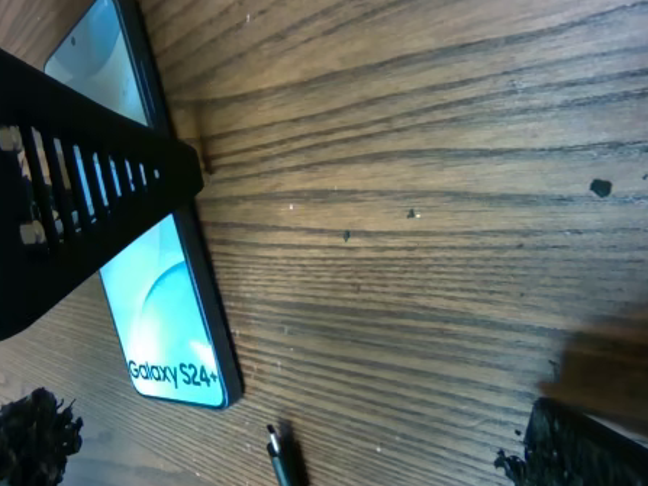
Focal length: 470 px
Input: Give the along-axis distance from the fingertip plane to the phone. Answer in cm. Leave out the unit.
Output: 8.9
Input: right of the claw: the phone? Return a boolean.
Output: false
